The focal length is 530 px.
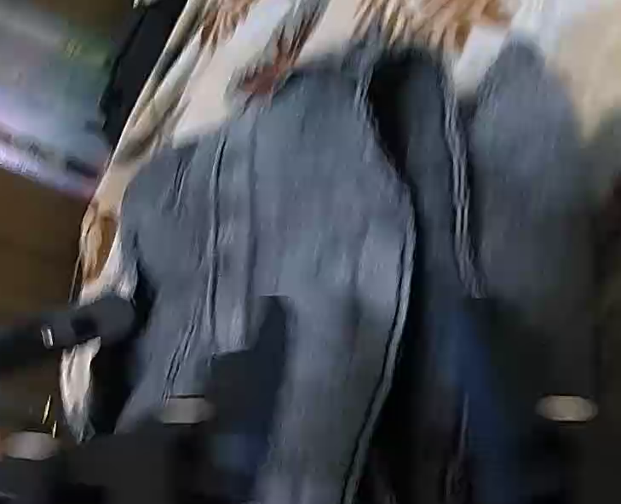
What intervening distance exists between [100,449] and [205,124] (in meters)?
0.429

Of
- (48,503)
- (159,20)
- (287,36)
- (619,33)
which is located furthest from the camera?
(159,20)

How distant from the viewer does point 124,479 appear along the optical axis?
2.89 inches

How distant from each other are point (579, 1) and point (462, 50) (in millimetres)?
71

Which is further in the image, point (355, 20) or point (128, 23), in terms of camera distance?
point (128, 23)

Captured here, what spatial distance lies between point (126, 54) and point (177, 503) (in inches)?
31.30

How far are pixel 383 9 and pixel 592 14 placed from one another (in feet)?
0.544

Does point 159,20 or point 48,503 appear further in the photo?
point 159,20

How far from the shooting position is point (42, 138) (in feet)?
3.148

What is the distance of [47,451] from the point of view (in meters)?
0.078

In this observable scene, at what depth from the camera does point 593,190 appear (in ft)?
0.439

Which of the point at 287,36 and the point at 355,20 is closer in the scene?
the point at 355,20

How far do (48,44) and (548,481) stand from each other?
1.180 metres

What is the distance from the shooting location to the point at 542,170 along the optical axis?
0.136m

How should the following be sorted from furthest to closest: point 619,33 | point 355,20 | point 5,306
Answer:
point 5,306 → point 355,20 → point 619,33

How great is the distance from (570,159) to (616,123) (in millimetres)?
18

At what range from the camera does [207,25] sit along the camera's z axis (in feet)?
1.818

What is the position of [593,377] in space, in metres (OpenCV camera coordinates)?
(0.072, 0.035, 0.119)

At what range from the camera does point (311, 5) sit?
362mm

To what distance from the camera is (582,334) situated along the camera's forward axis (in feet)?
0.394

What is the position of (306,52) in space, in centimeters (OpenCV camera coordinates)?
(-0.5, -13.9, 34.7)

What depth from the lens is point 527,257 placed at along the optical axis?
0.131m

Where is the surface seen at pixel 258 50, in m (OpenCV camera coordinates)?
(-0.048, -0.173, 0.431)
